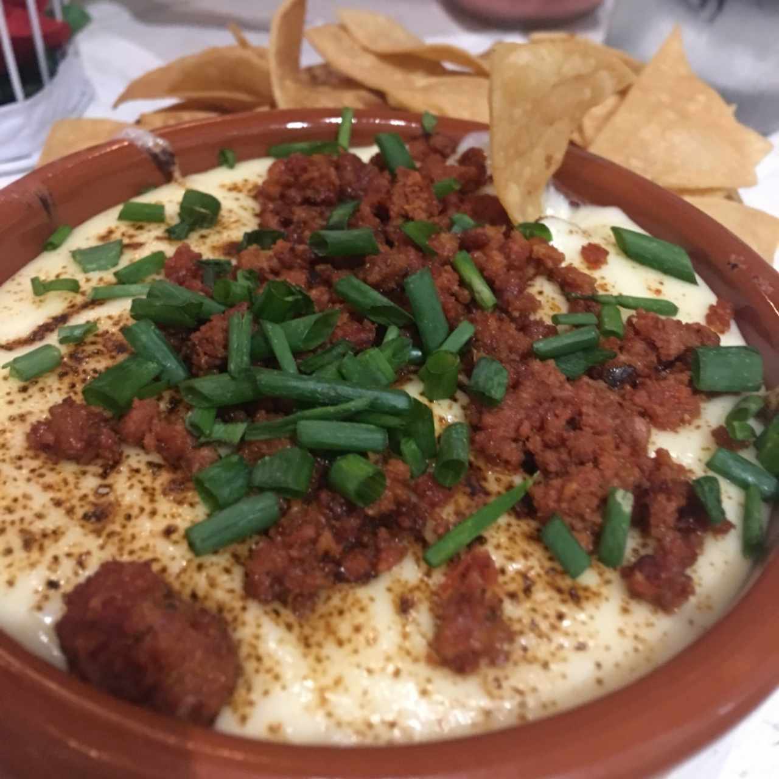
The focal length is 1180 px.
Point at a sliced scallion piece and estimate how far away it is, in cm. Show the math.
Location: (475, 525)
Edges: (426, 562), (532, 481)
Size in pixels = sqrt((532 - 426)^2 + (562 - 481)^2) = 133 px
Actual size ≈ 2.5 cm
Depth = focal length * actual size / size in pixels = 1180 * 2.5 / 133 = 22.2 cm
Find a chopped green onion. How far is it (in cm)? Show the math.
Location: (297, 416)
Edges: (244, 436), (369, 402)
Size in pixels = sqrt((369 - 244)^2 + (436 - 402)^2) = 130 px
Actual size ≈ 2.6 cm
Depth = focal length * actual size / size in pixels = 1180 * 2.6 / 130 = 23.6 cm
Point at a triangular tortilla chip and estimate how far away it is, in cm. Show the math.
Location: (541, 113)
Edges: (501, 202), (576, 41)
Size in pixels = sqrt((576 - 501)^2 + (202 - 41)^2) = 178 px
Actual size ≈ 4.4 cm
Depth = focal length * actual size / size in pixels = 1180 * 4.4 / 178 = 29.2 cm
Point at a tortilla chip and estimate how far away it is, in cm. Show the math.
Location: (680, 129)
Edges: (627, 97), (754, 178)
Size in pixels = sqrt((754 - 627)^2 + (178 - 97)^2) = 151 px
Actual size ≈ 4.4 cm
Depth = focal length * actual size / size in pixels = 1180 * 4.4 / 151 = 34.4 cm
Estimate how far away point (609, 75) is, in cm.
29.8
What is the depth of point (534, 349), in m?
0.255
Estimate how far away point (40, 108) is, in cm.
37.7
